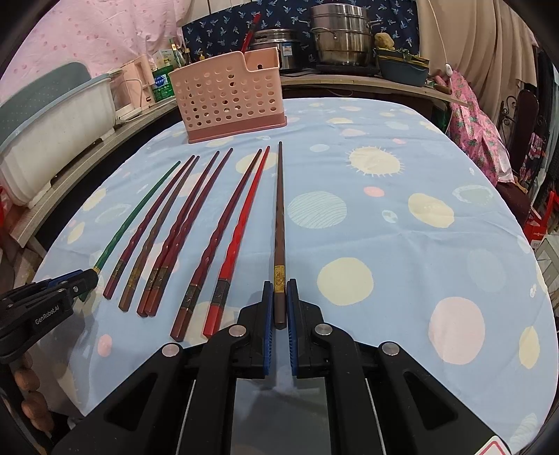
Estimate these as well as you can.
Relative to the camera, the teal bowl located at x=402, y=67 sits at a depth of 21.3 in.
Given the dark brown chopstick located at x=280, y=210 and pixel x=362, y=74, the farther one from the lens is pixel x=362, y=74.
As the crow flies, the teal bowl located at x=402, y=67 to the dark brown chopstick located at x=280, y=210 is 33.8 in.
Of pixel x=171, y=337 and pixel x=108, y=272, the shallower in depth is pixel x=171, y=337.
In the depth comparison of pixel x=278, y=225 and pixel x=299, y=130, the closer one is pixel x=278, y=225.
The distance between the lens and pixel x=158, y=149 is 14.7 in.
Pixel x=158, y=149 and pixel x=288, y=240 are 15.1 in apart.
